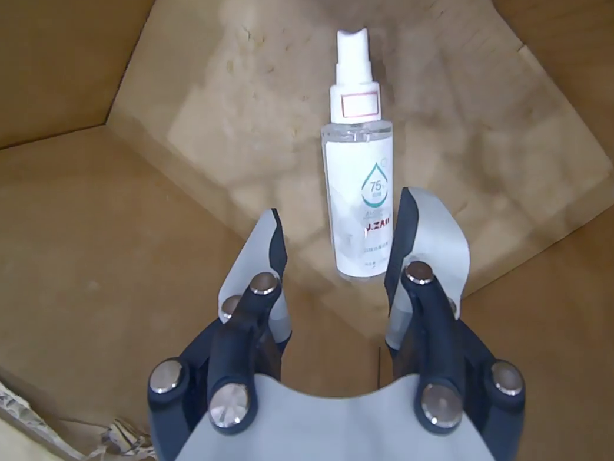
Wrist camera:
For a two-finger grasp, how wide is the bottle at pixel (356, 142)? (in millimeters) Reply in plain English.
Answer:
The bottle at pixel (356, 142) has a width of 38 mm.
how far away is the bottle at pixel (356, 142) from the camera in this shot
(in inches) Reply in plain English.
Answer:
The range from the camera to the bottle at pixel (356, 142) is 5.8 in.
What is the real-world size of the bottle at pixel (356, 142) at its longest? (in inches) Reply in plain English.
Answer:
The span of the bottle at pixel (356, 142) along its longest direction is 5.5 in.
